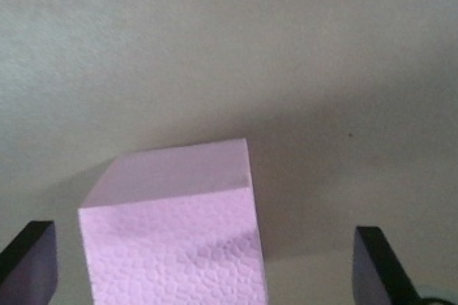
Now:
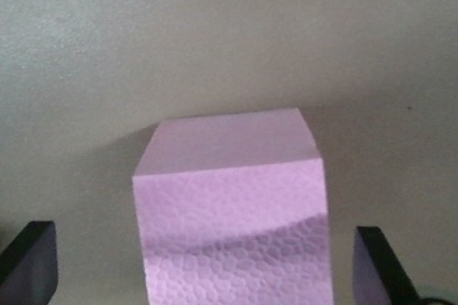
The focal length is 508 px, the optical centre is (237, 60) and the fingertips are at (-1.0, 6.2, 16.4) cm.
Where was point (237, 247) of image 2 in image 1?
[176, 272]
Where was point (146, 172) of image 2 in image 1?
[93, 204]
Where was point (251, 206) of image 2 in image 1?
[187, 233]
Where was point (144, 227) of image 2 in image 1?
[90, 256]
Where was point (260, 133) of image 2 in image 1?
[204, 164]
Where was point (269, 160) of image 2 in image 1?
[204, 190]
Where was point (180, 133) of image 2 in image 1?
[132, 166]
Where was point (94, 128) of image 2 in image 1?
[57, 163]
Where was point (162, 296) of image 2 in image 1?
out of view
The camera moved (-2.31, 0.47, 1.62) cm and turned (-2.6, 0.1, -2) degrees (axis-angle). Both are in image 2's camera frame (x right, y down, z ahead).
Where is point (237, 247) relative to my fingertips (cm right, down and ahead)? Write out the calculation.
In image 1: (176, 272)
Lens distortion: small
With the camera's turn undone = (176, 272) rotated by (2.6, -0.1, 2) degrees = (169, 243)
Shift in x = 169 - 237 = -68 px
Pixels from centre = 169 - 237 = -68 px
Depth = (focal length * move right - pixels from centre * move ahead) / shift = (508 * (-2.31) - (-68) * 1.62) / (-68) = (-1173.48 - (-110.16)) / (-68) = -1063.32 / (-68) = 15.6 cm
Right of the camera = (x - centre x) * depth / focal length = (237 - 237) * 15.6 / 508 = 0.0 cm
Down from the camera = (y - centre y) * depth / focal length = (247 - 60) * 15.6 / 508 = 5.7 cm
From the fingertips = (right, down, depth) - fingertips = (0.0, 5.7, 15.6) - (-1.0, 6.2, 16.4) = (1.0, -0.5, -0.8) cm
Between the fingers? yes
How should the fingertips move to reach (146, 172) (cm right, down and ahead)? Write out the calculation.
In image 1: (93, 204)
Lens distortion: small
With the camera's turn undone = (93, 204) rotated by (2.6, -0.1, 2) degrees = (89, 174)
Shift in x = 89 - 146 = -57 px
Pixels from centre = 89 - 237 = -148 px
Depth = (focal length * move right - pixels from centre * move ahead) / shift = (508 * (-2.31) - (-148) * 1.62) / (-57) = (-1173.48 - (-239.76)) / (-57) = -933.72 / (-57) = 16.4 cm
Right of the camera = (x - centre x) * depth / focal length = (146 - 237) * 16.4 / 508 = -2.9 cm
Down from the camera = (y - centre y) * depth / focal length = (172 - 60) * 16.4 / 508 = 3.6 cm
From the fingertips = (right, down, depth) - fingertips = (-2.9, 3.6, 16.4) - (-1.0, 6.2, 16.4) = (-1.9, -2.6, 0.0) cm
Between the fingers? no
